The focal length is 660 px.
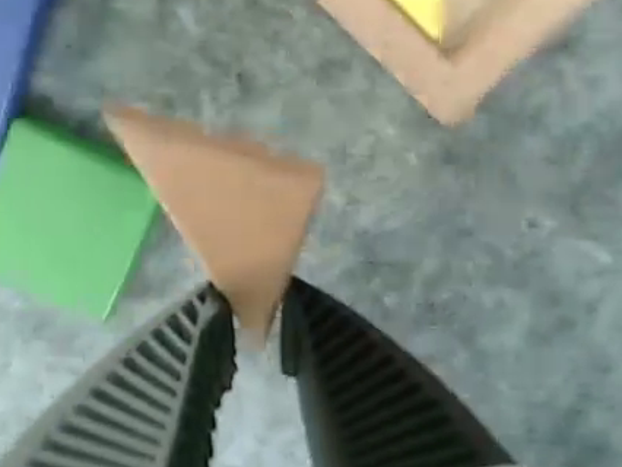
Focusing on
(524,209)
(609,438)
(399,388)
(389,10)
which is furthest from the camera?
(609,438)

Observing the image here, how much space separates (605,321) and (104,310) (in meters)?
0.117

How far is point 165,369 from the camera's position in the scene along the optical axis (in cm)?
10.1

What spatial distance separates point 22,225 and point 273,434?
0.268 feet

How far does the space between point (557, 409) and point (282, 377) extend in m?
0.069

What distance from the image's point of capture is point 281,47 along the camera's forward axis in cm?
13.8

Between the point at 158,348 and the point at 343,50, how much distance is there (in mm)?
72

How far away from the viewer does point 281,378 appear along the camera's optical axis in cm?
16.8

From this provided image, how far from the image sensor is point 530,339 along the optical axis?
16.0 centimetres

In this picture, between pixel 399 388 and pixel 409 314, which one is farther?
pixel 409 314

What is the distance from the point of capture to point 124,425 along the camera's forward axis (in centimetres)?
9.0

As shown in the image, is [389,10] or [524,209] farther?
[524,209]

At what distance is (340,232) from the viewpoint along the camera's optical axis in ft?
0.502

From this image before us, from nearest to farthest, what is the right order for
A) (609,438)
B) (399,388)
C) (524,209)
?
(399,388) → (524,209) → (609,438)

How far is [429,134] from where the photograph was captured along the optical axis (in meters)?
0.143

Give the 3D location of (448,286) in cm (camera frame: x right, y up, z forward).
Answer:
(3.3, -1.3, 15.7)

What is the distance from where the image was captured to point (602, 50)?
0.135 meters

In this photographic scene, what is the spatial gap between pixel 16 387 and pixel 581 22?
16.0cm

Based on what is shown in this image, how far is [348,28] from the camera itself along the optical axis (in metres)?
0.128

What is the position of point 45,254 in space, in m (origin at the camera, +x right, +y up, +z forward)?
(-0.059, -0.005, 0.148)

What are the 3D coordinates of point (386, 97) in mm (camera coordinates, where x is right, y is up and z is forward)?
(16, 29, 141)

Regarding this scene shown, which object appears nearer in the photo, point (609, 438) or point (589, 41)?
point (589, 41)

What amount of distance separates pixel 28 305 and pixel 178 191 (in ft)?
0.251
